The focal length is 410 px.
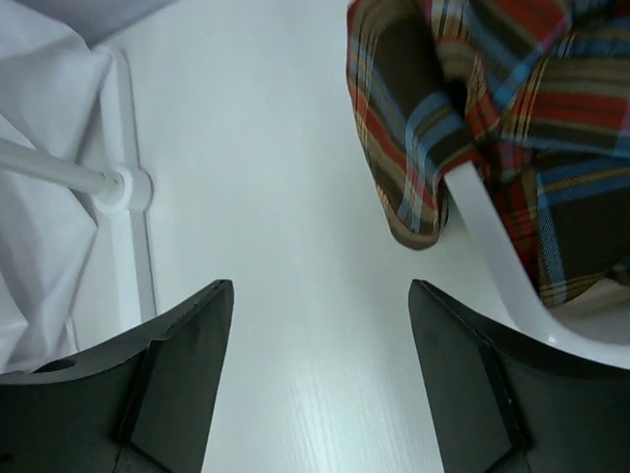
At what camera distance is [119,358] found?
0.08 m

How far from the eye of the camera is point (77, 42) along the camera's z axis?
45.5 cm

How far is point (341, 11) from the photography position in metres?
0.41

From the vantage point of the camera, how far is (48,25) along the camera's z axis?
1.402ft

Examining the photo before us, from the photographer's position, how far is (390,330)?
333mm

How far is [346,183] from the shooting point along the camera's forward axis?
37.1 centimetres

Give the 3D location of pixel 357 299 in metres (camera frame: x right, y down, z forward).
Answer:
(0.037, 0.054, 0.348)

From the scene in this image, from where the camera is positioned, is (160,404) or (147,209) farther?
(147,209)

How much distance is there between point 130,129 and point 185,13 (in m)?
0.15

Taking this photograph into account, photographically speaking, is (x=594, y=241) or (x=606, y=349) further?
(x=594, y=241)

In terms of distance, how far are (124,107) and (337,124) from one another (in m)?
0.26

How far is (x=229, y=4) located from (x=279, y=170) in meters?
0.22

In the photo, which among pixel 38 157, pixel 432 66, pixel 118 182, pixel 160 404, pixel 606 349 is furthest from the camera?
pixel 118 182

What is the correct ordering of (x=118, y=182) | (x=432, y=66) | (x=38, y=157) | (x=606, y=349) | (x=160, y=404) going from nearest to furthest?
(x=160, y=404) < (x=606, y=349) < (x=432, y=66) < (x=38, y=157) < (x=118, y=182)

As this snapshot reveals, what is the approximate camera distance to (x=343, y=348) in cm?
34.4

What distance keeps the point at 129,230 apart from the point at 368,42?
0.33m

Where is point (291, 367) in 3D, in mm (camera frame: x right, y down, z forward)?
(-21, 116, 357)

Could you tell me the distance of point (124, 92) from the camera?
0.48m

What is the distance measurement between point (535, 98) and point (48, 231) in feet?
1.58

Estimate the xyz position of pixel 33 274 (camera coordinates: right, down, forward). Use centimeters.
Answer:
(-30.5, 4.2, 44.2)

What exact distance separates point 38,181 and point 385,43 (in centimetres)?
41.8

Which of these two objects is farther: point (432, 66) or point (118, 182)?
point (118, 182)

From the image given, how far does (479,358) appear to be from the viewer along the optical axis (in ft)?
0.28
